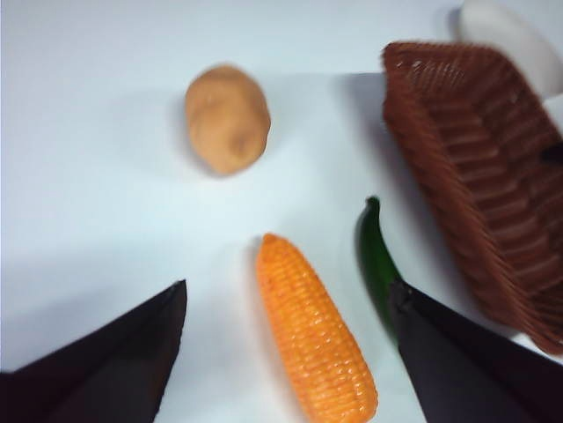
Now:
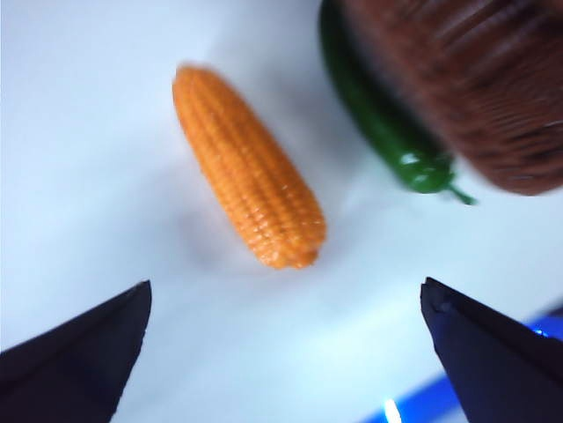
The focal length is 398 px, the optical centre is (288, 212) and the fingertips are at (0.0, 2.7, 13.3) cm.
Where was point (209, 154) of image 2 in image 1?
[295, 316]
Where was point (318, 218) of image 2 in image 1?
[376, 391]
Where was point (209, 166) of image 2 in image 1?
[294, 325]
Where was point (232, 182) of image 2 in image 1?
[315, 345]
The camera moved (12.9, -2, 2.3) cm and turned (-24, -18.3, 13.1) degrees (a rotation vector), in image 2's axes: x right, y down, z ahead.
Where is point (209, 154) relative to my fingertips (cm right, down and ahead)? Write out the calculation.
In image 1: (295, 316)
Lens distortion: small
Corrected for the turn = (295, 316) rotated by (24, 18.3, -13.1) degrees = (432, 128)
Shift in x = 432 − 209 = 223 px
Pixels from centre = 432 − 288 = 144 px
Depth = (focal length × move right − pixels from centre × move ahead) ÷ shift = (398 × 12.9 − 144 × 2.3) ÷ 223 = (5134.2 − 331.2) ÷ 223 = 4803 ÷ 223 = 21.5 cm
Right of the camera = (x − centre x) × depth ÷ focal length = (209 − 288) × 21.5 ÷ 398 = -4.3 cm
Down from the camera = (y − centre y) × depth ÷ focal length = (154 − 212) × 21.5 ÷ 398 = -3.1 cm
Offset = (right, down, depth) − fingertips = (-4.3, -3.1, 21.5) − (0.0, 2.7, 13.3) = (-4.3, -5.8, 8.2) cm
Between the fingers? no
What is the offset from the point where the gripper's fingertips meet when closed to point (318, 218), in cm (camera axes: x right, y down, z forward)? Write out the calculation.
In image 1: (376, 391)
Lens distortion: small
Corrected for the turn = (376, 391) rotated by (24, 18.3, -13.1) degrees = (534, 185)
Shift in x = 534 − 318 = 216 px
Pixels from centre = 534 − 288 = 246 px
Depth = (focal length × move right − pixels from centre × move ahead) ÷ shift = (398 × 12.9 − 246 × 2.3) ÷ 216 = (5134.2 − 565.8) ÷ 216 = 4568.4 ÷ 216 = 21.1 cm
Right of the camera = (x − centre x) × depth ÷ focal length = (318 − 288) × 21.1 ÷ 398 = 1.6 cm
Down from the camera = (y − centre y) × depth ÷ focal length = (218 − 212) × 21.1 ÷ 398 = 0.3 cm
Offset = (right, down, depth) − fingertips = (1.6, 0.3, 21.1) − (0.0, 2.7, 13.3) = (1.6, -2.4, 7.8) cm
Between the fingers? no
